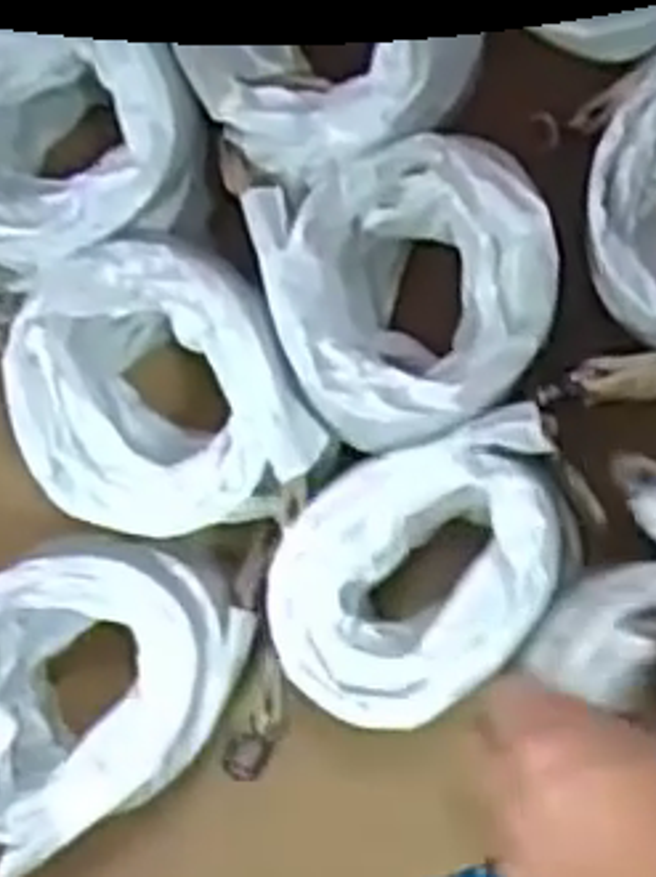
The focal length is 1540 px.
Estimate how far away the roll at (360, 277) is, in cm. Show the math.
Opposite edges: (276, 332), (556, 241)
Real span ≈ 10.3 cm
Span in the image = √((556 - 276)² + (332 - 241)²) = 294 px
Depth = focal length × real span / span in the image = 1540 × 10.3 / 294 = 54.0 cm
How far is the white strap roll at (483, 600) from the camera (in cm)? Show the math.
Opposite edges: (273, 640), (576, 521)
Real span ≈ 11.5 cm
Span in the image = √((576 - 273)² + (640 - 521)²) = 326 px
Depth = focal length × real span / span in the image = 1540 × 11.5 / 326 = 54.3 cm
